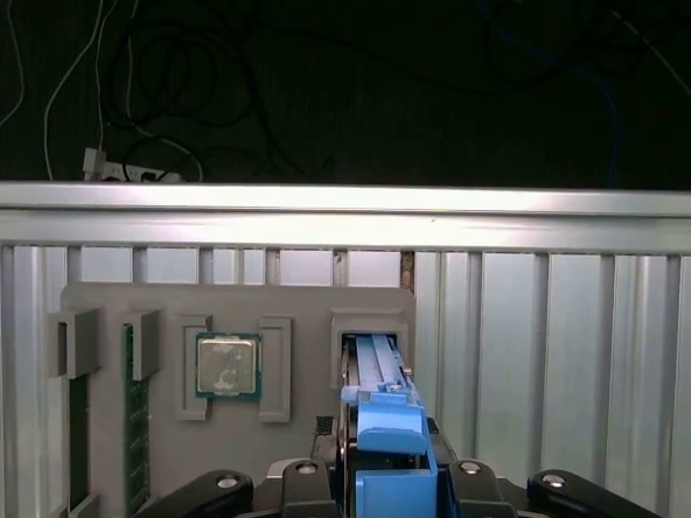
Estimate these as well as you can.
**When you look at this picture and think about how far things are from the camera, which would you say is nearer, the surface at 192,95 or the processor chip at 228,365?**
processor chip at 228,365

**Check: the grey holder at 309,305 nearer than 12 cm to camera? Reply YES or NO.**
NO.

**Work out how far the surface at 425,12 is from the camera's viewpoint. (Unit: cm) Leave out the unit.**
109.0

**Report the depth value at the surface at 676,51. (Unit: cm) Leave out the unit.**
107.9

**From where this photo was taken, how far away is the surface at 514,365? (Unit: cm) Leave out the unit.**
27.7

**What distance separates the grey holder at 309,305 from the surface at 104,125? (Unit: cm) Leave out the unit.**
108.3

